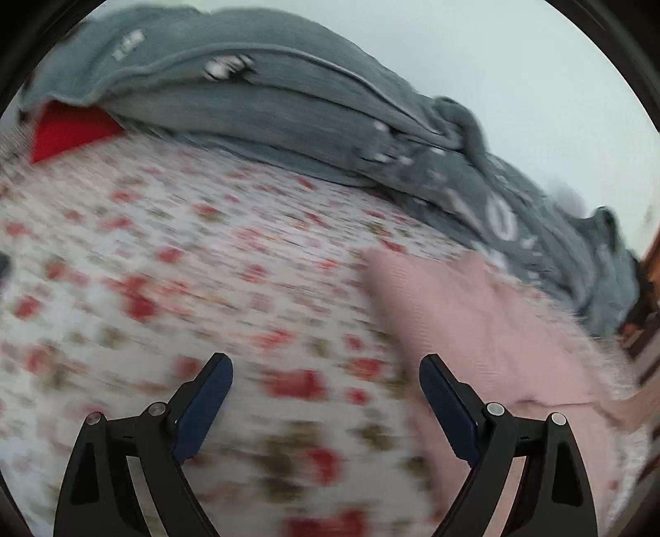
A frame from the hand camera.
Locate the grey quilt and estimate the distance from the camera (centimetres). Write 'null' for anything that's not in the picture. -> [268, 98], 27.5 centimeters
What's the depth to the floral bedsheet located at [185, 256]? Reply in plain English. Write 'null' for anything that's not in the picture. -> The camera sees the floral bedsheet located at [185, 256] at a depth of 15.6 centimeters.
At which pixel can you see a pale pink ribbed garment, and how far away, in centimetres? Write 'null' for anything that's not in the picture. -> [487, 330], 20.6 centimeters
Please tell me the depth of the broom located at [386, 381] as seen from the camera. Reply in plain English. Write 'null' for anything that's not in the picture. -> null
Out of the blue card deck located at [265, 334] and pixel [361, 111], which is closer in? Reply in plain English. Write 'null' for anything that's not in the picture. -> null
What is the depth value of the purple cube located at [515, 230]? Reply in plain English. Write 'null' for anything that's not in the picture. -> null
